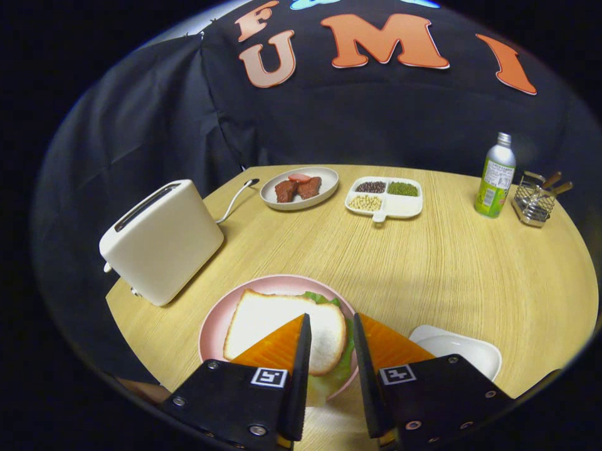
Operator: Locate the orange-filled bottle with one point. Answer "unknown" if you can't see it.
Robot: unknown
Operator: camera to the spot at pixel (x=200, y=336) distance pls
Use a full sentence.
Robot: The camera sees the spot at pixel (x=200, y=336) at a depth of 19.8 centimetres.
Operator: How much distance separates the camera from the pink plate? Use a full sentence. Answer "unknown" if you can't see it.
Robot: The distance from the camera to the pink plate is 22.0 centimetres.
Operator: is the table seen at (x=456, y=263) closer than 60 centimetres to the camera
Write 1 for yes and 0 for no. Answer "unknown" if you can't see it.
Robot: 1
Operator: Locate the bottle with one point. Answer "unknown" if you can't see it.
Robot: (x=496, y=177)
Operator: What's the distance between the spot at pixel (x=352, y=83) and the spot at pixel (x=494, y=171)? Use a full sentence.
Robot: The actual distance between the spot at pixel (x=352, y=83) and the spot at pixel (x=494, y=171) is close to 50.8 centimetres.
